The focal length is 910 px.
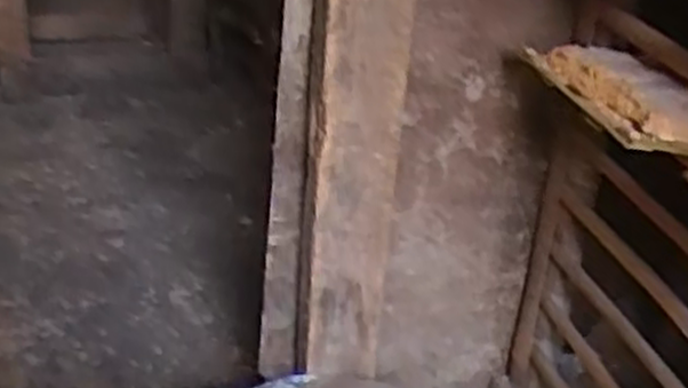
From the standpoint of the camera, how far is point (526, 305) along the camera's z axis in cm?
112.2

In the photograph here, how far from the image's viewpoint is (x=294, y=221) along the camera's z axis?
100.9cm

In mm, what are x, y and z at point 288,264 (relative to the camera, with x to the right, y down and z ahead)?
(-60, 80, 1033)

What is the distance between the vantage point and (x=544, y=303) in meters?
1.110

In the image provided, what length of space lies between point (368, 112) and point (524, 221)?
0.883 ft

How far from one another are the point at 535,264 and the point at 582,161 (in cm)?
16.4

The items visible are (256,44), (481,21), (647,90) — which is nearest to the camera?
(647,90)

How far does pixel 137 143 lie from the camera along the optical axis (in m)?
1.892

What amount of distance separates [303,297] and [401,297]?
5.63 inches

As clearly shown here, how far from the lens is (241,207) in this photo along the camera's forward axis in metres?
1.675

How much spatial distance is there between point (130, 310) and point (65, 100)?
89.1 cm

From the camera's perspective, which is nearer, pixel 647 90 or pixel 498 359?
pixel 647 90

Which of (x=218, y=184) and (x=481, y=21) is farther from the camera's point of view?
(x=218, y=184)

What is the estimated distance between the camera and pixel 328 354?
1.047 meters

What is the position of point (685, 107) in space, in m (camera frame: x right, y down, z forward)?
(0.313, -0.080, 0.807)

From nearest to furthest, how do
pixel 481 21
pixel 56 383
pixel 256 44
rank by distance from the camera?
1. pixel 481 21
2. pixel 56 383
3. pixel 256 44

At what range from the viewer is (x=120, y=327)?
1.377m

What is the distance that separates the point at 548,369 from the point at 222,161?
2.790 feet

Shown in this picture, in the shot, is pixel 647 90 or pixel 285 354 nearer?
pixel 647 90

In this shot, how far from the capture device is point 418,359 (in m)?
1.154

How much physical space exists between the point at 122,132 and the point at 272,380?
0.996 meters

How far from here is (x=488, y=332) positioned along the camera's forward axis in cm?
114.6

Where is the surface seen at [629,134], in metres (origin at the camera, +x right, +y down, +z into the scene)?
(0.253, -0.053, 0.785)
